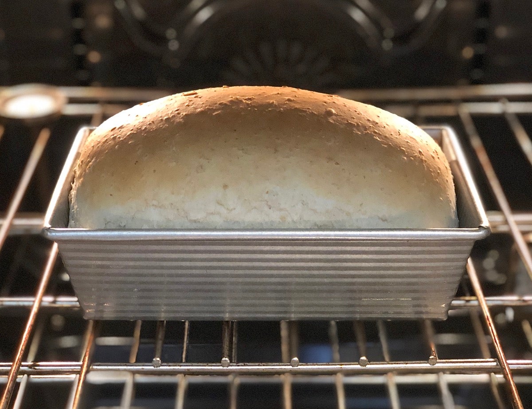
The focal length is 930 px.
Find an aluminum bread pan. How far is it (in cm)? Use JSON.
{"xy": [269, 263], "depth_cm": 50.2}
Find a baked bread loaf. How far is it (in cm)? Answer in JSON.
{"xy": [260, 166], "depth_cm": 52.0}
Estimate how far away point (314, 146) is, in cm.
52.7
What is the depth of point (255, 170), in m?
0.52
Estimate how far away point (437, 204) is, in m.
0.52
